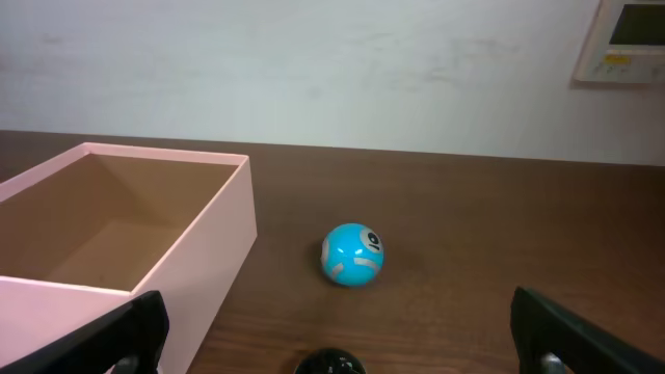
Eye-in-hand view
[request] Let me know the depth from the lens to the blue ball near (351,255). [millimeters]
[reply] That's 297 mm.
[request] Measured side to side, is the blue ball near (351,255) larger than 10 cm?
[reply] nope
